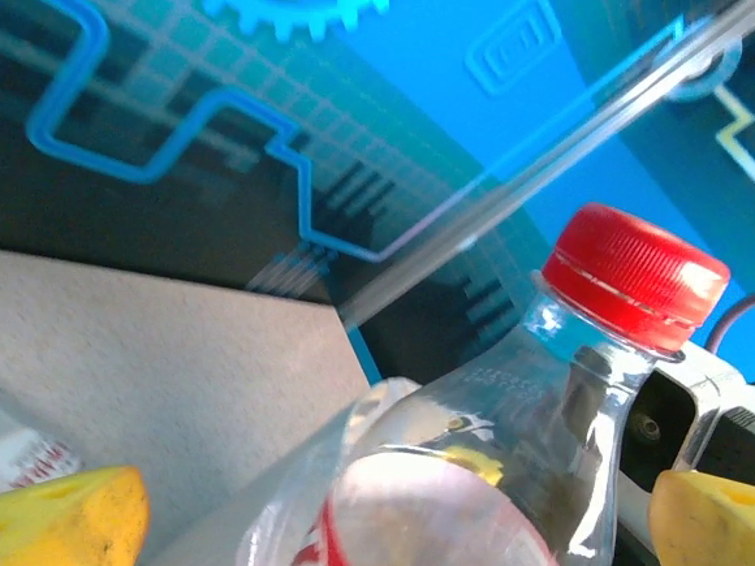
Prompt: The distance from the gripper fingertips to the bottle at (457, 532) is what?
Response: 2.0cm.

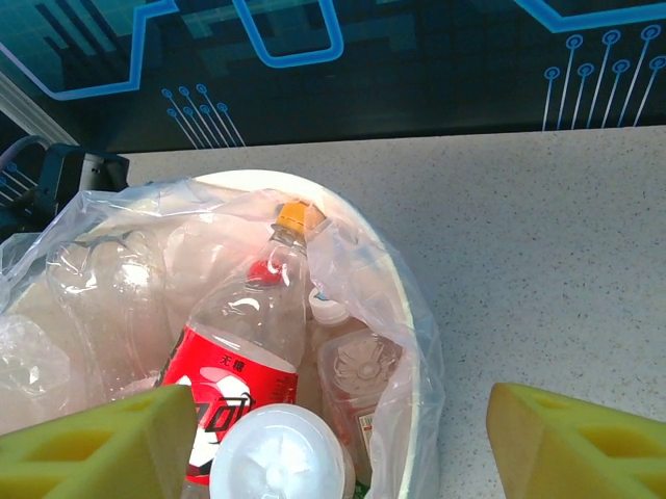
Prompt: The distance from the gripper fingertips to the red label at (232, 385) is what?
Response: 12.7cm.

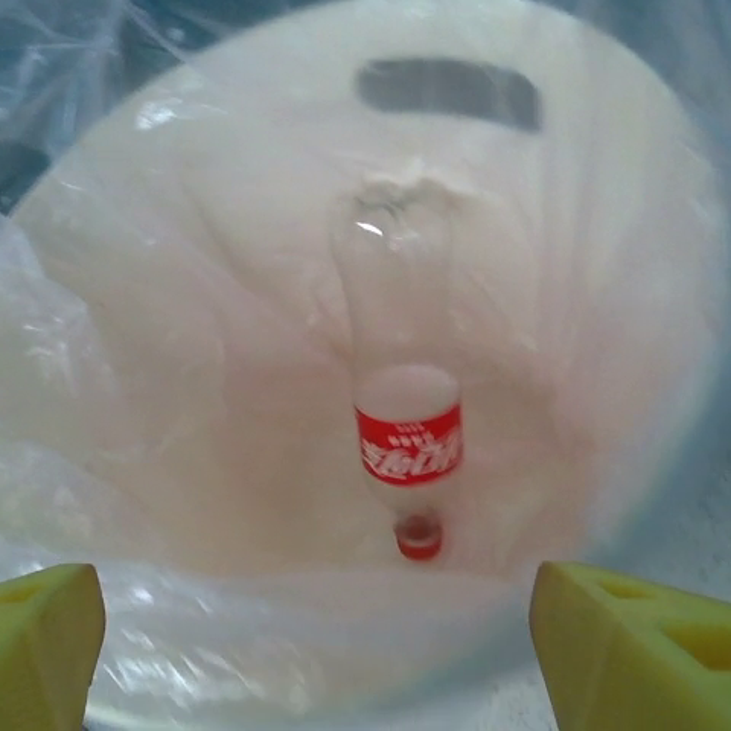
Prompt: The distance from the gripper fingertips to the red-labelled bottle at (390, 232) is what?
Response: 25.4cm.

